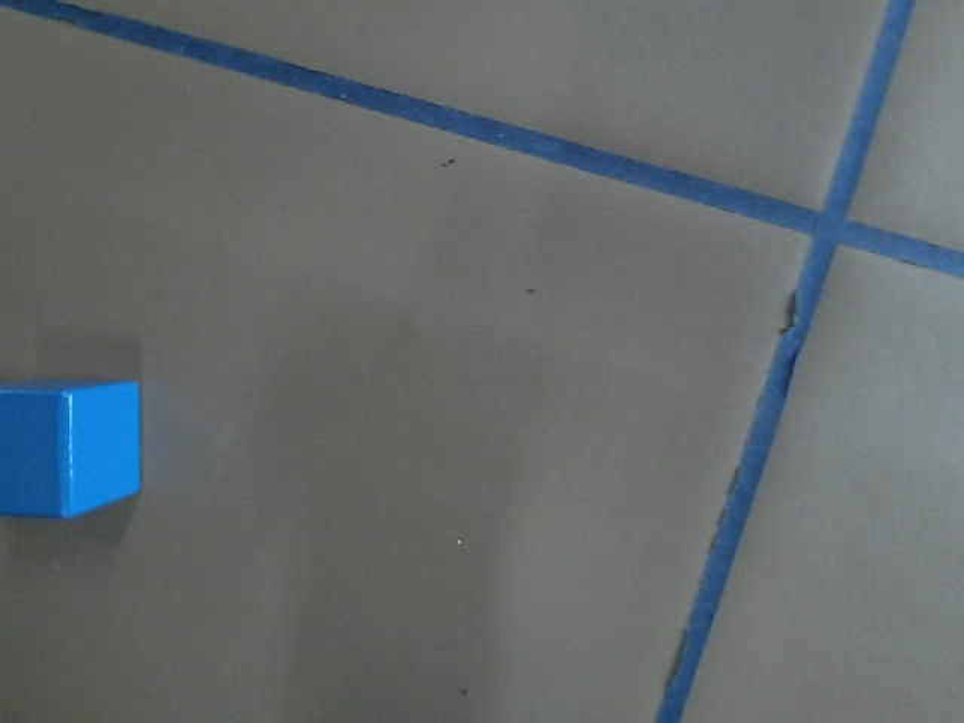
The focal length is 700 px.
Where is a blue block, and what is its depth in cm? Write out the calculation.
Location: (68, 433)
Edges: (70, 383), (70, 517)
Apparent size = 517 - 383 = 134 px
Physical size: about 5.2 cm
Depth = focal length * physical size / apparent size = 700 * 5.2 / 134 = 27.2 cm
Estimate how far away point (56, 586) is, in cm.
32.2
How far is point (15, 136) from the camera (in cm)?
31.5
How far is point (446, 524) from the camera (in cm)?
30.5
